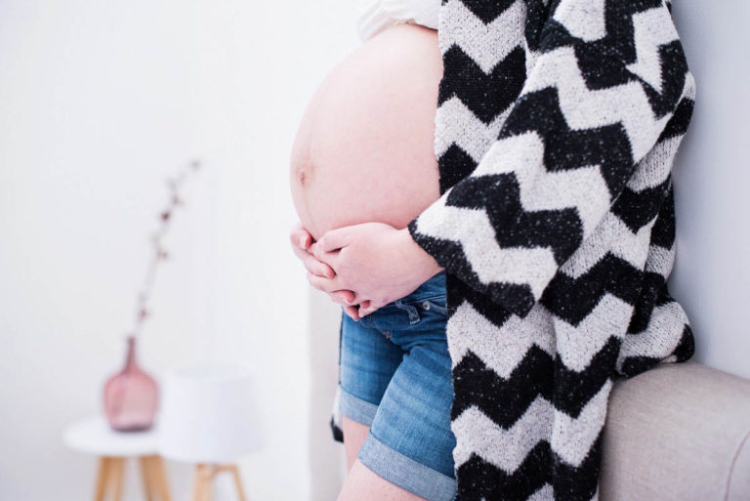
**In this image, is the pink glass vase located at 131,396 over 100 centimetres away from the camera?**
yes

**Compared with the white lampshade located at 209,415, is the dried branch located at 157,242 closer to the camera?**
no

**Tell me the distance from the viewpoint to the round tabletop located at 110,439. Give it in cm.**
Roughly 254.3 centimetres from the viewpoint.

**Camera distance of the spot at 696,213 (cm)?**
Close to 141.9 centimetres.

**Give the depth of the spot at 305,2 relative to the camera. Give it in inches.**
Maybe 98.2 inches.

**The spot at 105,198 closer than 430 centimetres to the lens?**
yes

